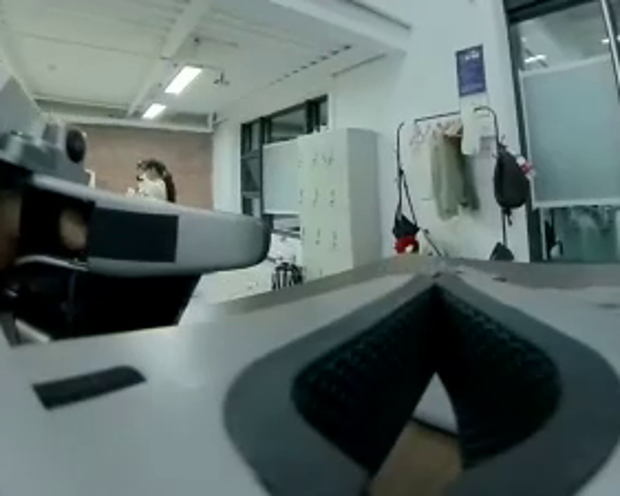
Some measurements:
- Compare the depth of the point at 137,76 and the point at 246,166; which is closer to the camera?
= point at 137,76
- Which sits further from the lens, the point at 215,124 or the point at 590,188?
= point at 215,124
- Estimate the true distance between the point at 137,76 and the point at 552,7. Report lengths in m.
= 5.46
- Camera-to-point at 552,7 range, in m?
= 1.78
